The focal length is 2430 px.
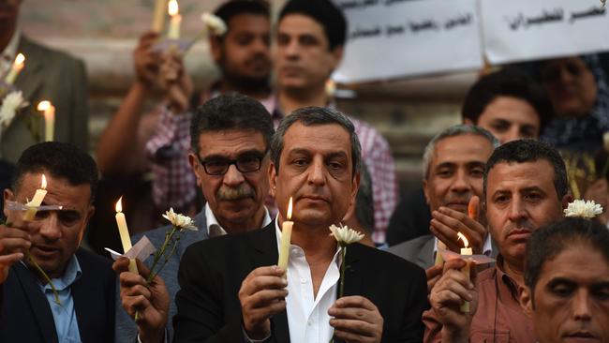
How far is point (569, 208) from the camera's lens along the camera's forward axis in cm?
991

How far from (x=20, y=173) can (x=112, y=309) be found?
28.9 inches

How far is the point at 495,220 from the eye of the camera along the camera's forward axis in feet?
33.8

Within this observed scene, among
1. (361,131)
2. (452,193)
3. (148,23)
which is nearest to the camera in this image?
(452,193)

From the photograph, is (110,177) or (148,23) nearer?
(110,177)

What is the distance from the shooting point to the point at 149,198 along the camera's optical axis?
1404 cm

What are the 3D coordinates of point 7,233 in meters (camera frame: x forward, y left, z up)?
(9.24, 1.13, -0.24)

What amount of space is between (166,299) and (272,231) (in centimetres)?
55

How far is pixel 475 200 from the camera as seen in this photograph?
1027cm

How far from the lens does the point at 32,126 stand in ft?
39.3

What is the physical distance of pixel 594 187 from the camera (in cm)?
1270

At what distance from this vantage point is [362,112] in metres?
16.8

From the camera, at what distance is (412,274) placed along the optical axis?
9.73 m

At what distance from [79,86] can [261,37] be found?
3.64 ft

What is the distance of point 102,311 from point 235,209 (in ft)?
3.06

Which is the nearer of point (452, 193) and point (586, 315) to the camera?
point (586, 315)

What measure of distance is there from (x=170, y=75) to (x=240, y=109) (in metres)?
1.93

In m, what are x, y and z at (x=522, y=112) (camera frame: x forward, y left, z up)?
(13.03, -1.17, 0.31)

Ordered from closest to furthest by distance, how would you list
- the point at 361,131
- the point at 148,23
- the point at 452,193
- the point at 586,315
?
the point at 586,315, the point at 452,193, the point at 361,131, the point at 148,23

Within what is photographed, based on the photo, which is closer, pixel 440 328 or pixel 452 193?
pixel 440 328

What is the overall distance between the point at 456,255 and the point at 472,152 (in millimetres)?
2733

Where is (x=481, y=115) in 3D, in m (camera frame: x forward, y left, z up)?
(13.13, -0.95, 0.30)

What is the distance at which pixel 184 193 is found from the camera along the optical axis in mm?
13489
